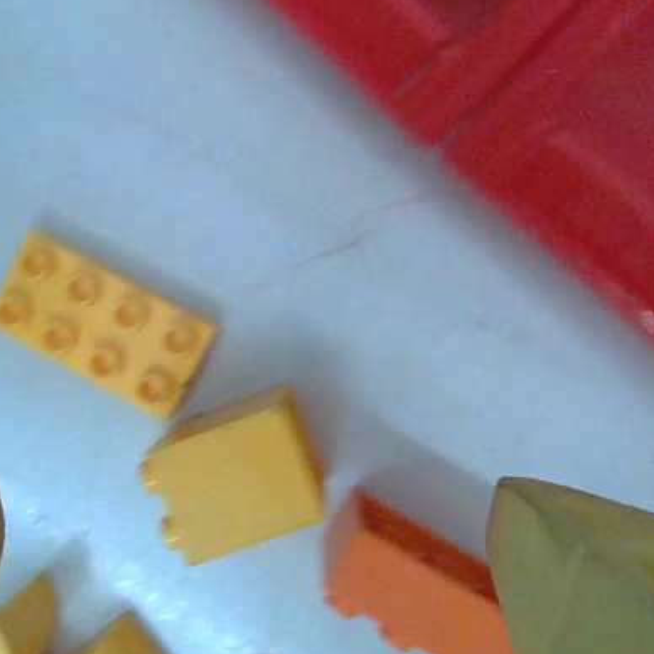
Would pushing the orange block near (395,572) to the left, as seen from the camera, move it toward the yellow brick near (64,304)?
yes

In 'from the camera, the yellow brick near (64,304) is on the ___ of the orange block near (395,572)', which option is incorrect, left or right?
right

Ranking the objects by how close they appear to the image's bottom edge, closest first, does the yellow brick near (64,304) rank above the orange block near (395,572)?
no

